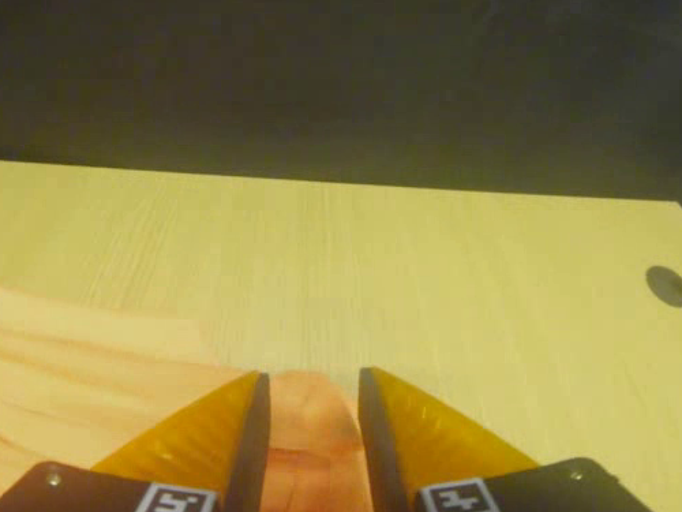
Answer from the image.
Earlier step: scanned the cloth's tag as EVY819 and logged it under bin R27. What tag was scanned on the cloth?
The cloth's tag was scanned as EVY819.
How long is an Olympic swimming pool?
50 metres
Is the point at [568, 135] nearer to the point the photo was taken from than the point at [374, 317]? Return a boolean.
False
Which object lies further away from the lens, the point at [448, 389] or the point at [349, 210]?
The point at [349, 210].
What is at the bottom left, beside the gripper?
It is a piece of peach-orange cloth.
Which of the point at [281, 27] and the point at [48, 339] is at the greater distance from the camera?
The point at [281, 27].
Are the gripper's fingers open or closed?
The gripper's fingers are open, with a gap between them.
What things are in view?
Gripper fingers, a wooden tabletop, orange cloth, a dark round spot, a dark background
Report the depth value at the point at [135, 257]. I need it in millimetres.
271 mm.
